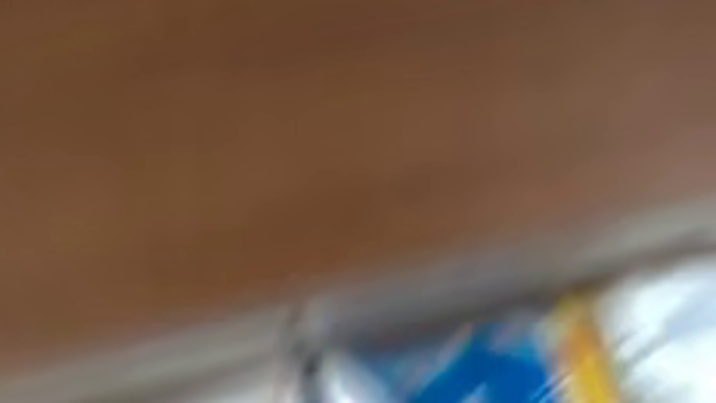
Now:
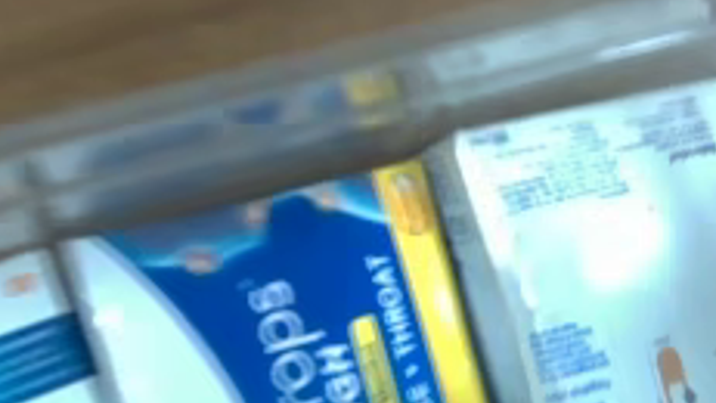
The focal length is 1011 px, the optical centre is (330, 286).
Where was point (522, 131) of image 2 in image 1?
[668, 276]
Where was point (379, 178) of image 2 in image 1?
[552, 311]
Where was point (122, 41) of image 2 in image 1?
[343, 199]
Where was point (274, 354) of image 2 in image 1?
out of view
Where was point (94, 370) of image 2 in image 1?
out of view
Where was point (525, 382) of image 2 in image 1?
out of view
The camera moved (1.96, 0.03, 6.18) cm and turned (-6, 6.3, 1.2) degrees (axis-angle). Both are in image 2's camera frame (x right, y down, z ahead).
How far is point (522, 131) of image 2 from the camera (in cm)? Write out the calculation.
Match in image 1: (668, 276)
Lens distortion: small
With the camera's turn undone = (668, 276) rotated by (6, -6.3, -1.2) degrees = (549, 166)
Shift in y = 166 - 131 = 35 px
Pixels from centre = 166 - 286 = -120 px
Depth = (focal length × move down - pixels from centre × move ahead) / shift = (1011 × 0.03 - (-120) × 6.18) / 35 = (30.33 - (-741.6)) / 35 = 771.93 / 35 = 22.1 cm
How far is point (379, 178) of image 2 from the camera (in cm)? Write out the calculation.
Match in image 1: (552, 311)
Lens distortion: small
With the camera's turn undone = (552, 311) rotated by (6, -6.3, -1.2) degrees = (438, 202)
Shift in x = 438 - 379 = 59 px
Pixels from centre = 438 - 330 = 108 px
Depth = (focal length × move right - pixels from centre × move ahead) / shift = (1011 × 1.96 - 108 × 6.18) / 59 = (1981.56 - 667.44) / 59 = 1314.12 / 59 = 22.3 cm
